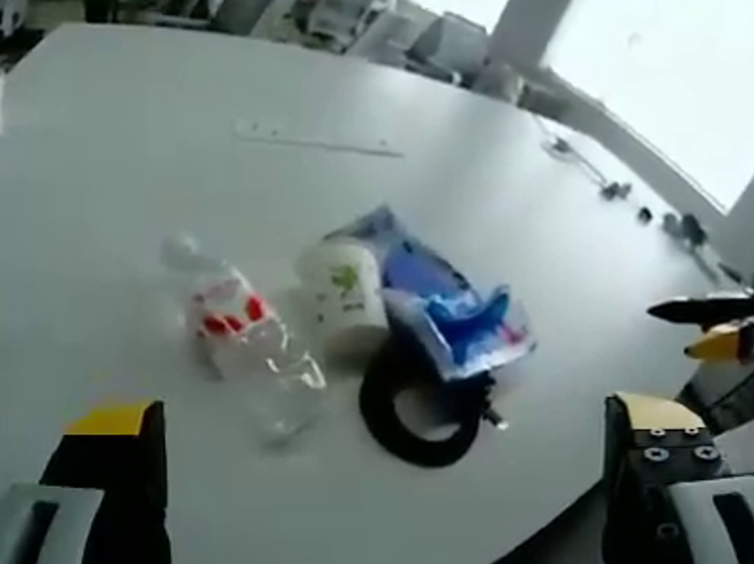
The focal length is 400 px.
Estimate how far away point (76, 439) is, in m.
0.07
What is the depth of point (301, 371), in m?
0.30
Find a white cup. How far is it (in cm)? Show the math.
Pixel: (340, 270)
Edges: (330, 241), (365, 360)
Apparent size = √((365 − 330)² + (360 − 241)²) = 124 px
Actual size ≈ 10.3 cm
Distance from the camera = focal length × actual size / apparent size = 400 × 10.3 / 124 = 33.2 cm
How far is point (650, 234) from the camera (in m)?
1.00
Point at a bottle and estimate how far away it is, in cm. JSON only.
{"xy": [251, 346], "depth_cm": 25.3}
